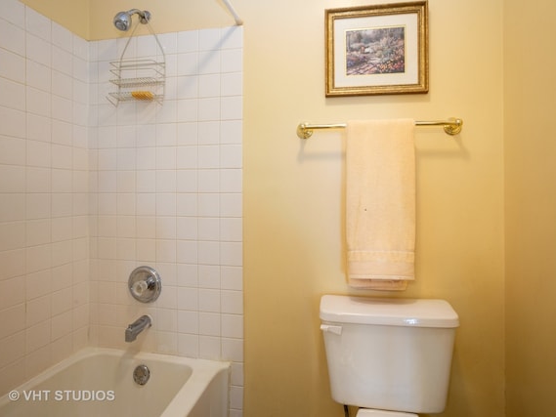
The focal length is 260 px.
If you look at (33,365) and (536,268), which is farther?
(33,365)

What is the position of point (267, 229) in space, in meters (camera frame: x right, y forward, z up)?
(-0.04, 1.11, -0.09)

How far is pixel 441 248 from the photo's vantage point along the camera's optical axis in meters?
0.99

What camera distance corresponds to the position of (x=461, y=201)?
3.20ft

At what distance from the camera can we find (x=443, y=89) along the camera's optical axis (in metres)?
0.98

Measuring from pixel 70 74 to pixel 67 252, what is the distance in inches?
31.2

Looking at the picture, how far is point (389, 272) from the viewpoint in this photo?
0.90m

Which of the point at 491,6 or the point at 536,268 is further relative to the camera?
the point at 491,6

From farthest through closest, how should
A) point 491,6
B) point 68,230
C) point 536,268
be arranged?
point 68,230
point 491,6
point 536,268

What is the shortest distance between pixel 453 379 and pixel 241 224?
103 centimetres

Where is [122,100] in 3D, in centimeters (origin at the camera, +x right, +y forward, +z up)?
(-71, 124, 50)

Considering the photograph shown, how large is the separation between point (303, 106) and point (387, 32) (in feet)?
1.36

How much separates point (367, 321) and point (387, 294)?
0.19 metres

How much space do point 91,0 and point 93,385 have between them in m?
1.78

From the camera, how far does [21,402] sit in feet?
3.29

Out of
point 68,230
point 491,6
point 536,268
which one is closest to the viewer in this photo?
point 536,268

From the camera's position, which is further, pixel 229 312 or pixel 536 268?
pixel 229 312

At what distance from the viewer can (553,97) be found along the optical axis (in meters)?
0.70

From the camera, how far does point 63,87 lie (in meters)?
1.18

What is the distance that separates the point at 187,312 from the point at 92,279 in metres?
0.51

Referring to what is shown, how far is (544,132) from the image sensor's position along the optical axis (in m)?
0.74

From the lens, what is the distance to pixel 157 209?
121cm

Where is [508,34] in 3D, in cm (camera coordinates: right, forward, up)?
(83, 91, 62)
